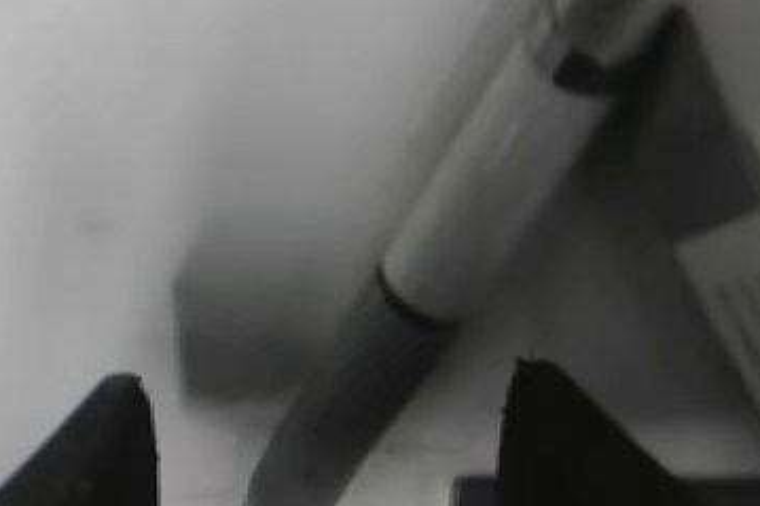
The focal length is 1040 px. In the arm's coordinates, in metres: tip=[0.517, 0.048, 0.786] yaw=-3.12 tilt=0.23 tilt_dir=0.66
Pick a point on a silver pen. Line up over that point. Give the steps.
Silver pen: pixel (504, 168)
Going straight down, the gripper lands at: (337, 413)
Gap right in the picture ≈ 0.017 m
Gap up in the picture ≈ 0.035 m
Picture right, in the arm's axes = (cos(yaw), sin(yaw)) = (cos(-3.12), sin(-3.12)) = (-1.000, -0.022)
Picture up, in the arm's axes = (-sin(yaw), cos(yaw)) = (0.022, -1.000)
Move = gap right · picture right + gap up · picture up = 0.017 · (-1.000, -0.022) + 0.035 · (0.022, -1.000) = (-0.016, -0.035) m
Goal = tip + move = (0.517, 0.048) + (-0.016, -0.035) = (0.501, 0.013) m
Distance to move = √((-0.016)² + (-0.035)²) = 0.038 m
Lined up to begin with (within 0.02 m)? 0.038 ≥ 0.02, so no
